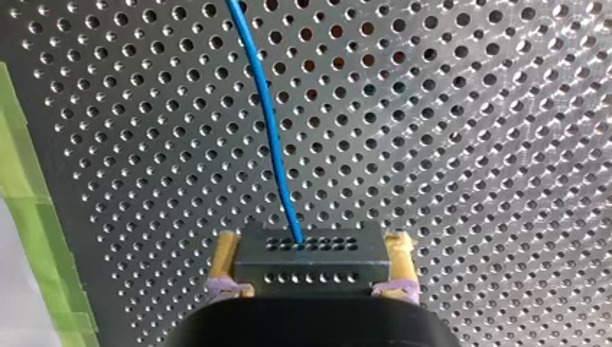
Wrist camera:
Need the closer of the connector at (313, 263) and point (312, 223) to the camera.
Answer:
The connector at (313, 263)
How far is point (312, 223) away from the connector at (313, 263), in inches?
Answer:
Approx. 9.8 in
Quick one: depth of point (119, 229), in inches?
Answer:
Approx. 14.3 in
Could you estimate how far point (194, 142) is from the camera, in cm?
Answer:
Approx. 32.4 cm
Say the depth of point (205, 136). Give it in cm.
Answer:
Approx. 31.8 cm
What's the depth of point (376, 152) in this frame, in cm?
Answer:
Approx. 31.7 cm
